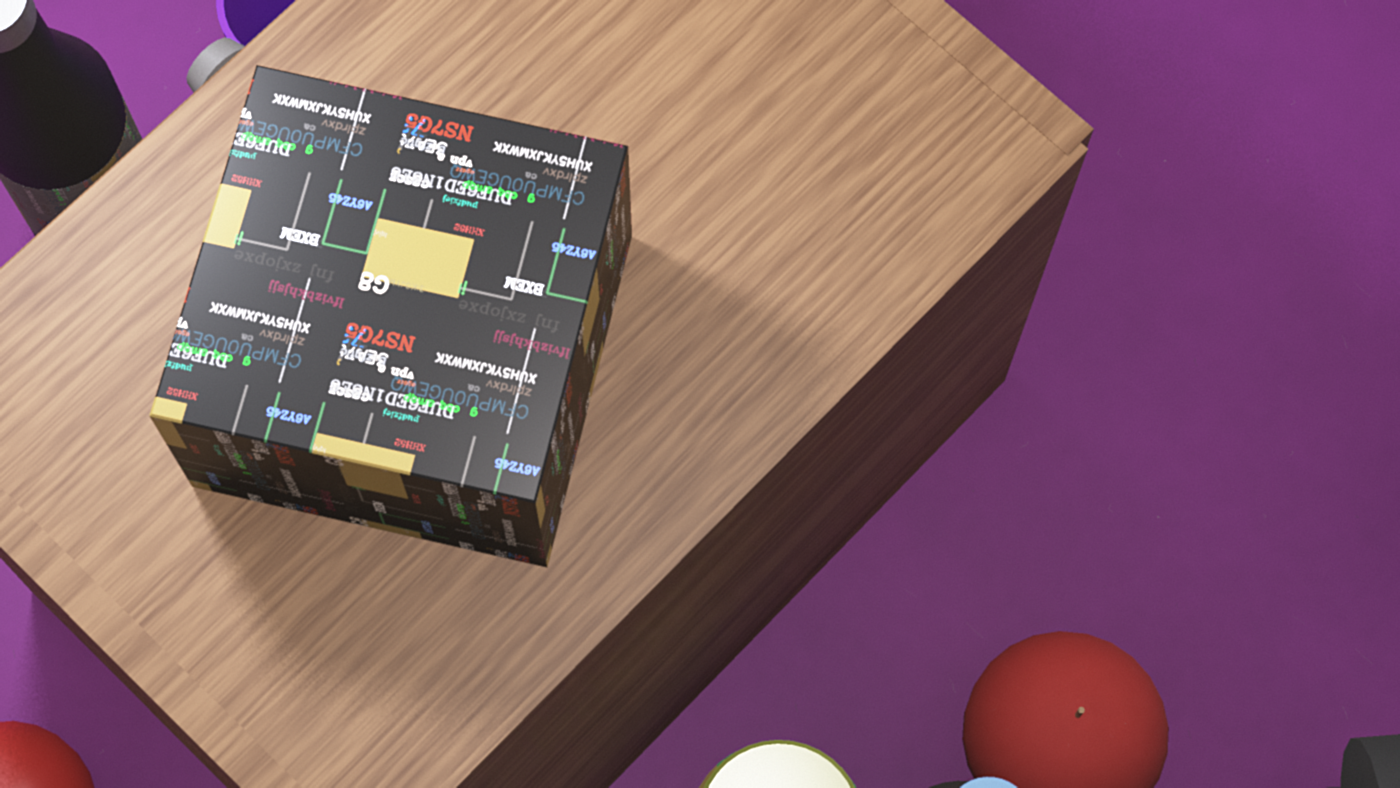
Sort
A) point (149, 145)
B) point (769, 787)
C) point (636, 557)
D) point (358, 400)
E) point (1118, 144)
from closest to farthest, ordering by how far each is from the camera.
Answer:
point (358, 400)
point (636, 557)
point (149, 145)
point (769, 787)
point (1118, 144)

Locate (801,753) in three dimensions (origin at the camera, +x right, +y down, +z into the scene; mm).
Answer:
(39, 138, 1077)

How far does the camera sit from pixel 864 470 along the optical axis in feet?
3.640

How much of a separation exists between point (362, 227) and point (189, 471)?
106 millimetres

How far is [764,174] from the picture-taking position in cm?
98.2

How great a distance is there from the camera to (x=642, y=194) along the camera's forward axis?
38.57 inches

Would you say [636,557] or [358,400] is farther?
[636,557]

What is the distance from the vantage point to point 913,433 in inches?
44.88

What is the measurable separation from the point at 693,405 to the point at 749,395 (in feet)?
0.064

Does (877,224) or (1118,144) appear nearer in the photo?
(877,224)

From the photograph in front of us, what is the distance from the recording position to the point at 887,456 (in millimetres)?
1130

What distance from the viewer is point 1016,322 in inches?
45.00

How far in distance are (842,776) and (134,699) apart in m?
0.317

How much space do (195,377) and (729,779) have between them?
303 mm

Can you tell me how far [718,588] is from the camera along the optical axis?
1.039 metres

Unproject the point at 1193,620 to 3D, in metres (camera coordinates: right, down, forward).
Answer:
(0.212, 0.097, 1.205)

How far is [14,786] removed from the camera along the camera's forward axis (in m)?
1.113
